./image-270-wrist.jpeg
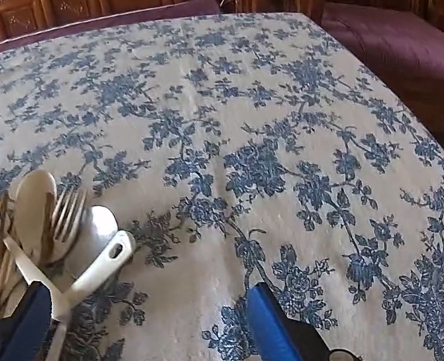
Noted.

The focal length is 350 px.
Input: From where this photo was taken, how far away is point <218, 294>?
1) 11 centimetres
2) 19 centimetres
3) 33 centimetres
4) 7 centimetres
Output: 2
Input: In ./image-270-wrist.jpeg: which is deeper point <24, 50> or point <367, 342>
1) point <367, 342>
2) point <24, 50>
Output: 2
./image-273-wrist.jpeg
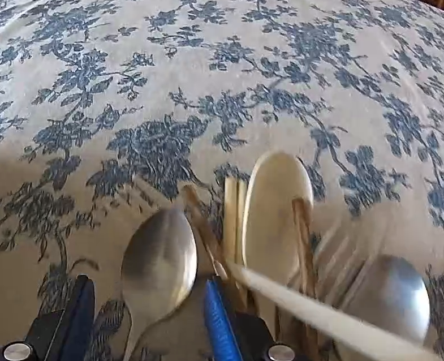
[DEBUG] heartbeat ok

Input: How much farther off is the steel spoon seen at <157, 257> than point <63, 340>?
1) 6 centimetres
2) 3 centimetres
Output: 1
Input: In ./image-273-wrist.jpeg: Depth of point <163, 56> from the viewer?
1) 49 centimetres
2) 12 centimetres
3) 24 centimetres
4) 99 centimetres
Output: 3
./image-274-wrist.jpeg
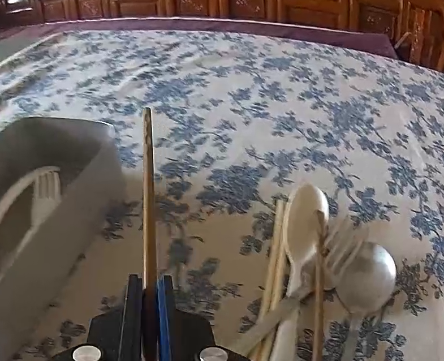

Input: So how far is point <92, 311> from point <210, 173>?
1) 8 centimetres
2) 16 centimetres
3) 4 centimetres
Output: 2
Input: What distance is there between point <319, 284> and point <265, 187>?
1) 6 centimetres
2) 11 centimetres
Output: 2
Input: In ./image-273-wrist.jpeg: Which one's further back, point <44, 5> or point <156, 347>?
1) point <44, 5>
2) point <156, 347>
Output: 1
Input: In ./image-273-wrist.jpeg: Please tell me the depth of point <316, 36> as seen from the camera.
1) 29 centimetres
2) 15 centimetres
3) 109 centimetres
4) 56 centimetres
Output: 1
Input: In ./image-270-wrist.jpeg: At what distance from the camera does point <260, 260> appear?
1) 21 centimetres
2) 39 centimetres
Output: 1
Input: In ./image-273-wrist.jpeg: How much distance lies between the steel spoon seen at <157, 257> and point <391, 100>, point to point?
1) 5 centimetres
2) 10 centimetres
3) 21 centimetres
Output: 3
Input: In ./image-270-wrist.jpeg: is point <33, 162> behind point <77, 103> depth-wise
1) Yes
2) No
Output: 2
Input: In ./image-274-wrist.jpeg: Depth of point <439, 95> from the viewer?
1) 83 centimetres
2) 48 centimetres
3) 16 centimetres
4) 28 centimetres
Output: 2
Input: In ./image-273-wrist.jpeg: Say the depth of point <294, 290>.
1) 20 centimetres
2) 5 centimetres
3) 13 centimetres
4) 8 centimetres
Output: 3
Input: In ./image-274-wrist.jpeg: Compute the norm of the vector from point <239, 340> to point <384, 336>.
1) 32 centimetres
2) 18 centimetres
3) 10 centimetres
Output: 3
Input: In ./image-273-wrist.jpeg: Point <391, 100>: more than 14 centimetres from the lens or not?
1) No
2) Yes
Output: 2
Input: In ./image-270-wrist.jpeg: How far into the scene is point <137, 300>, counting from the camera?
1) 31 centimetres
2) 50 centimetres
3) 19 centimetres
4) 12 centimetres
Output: 3
